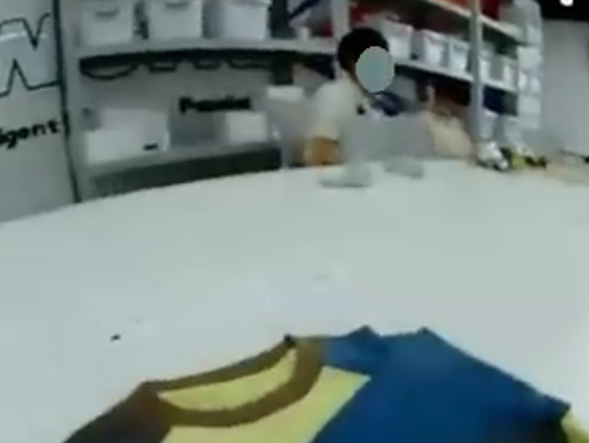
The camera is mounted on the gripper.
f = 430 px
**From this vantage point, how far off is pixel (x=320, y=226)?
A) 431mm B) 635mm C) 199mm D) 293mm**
B) 635mm

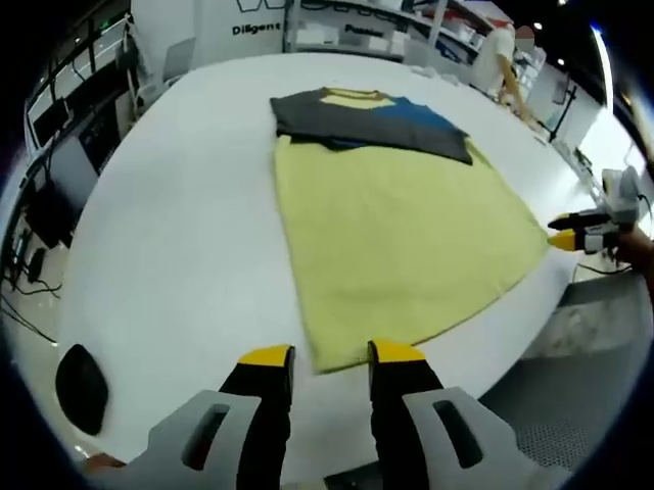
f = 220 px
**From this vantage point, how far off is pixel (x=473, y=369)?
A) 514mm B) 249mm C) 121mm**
C) 121mm

